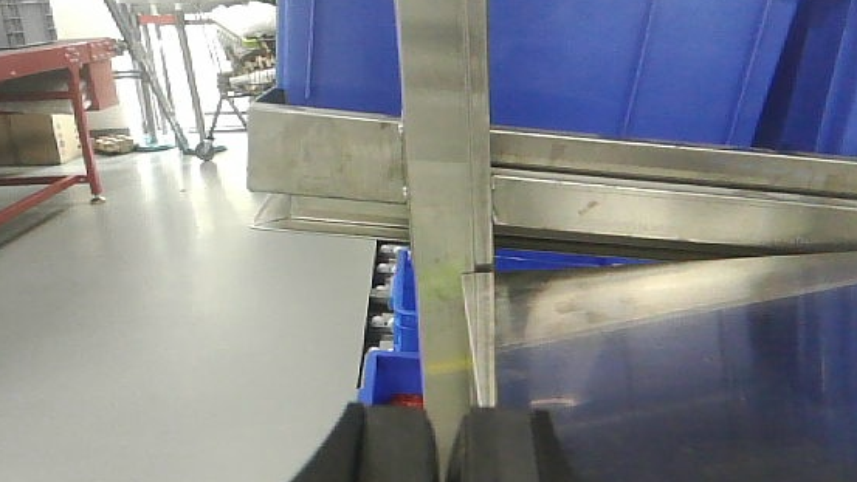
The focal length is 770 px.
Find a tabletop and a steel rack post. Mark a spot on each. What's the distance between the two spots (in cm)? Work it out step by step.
Tabletop: at (750, 467), depth ≈ 33.7 cm
Steel rack post: at (440, 186), depth ≈ 57.2 cm
Gap across the image ≈ 20.1 cm
Depth gap = 57.2 − 33.7 = 23.5 cm
Distance = √(gap across the image² + depth gap²) = √(20.1² + 23.5²) = 30.9 cm
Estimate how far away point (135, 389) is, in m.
2.046
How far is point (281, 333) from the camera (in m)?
2.339
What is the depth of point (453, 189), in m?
0.574
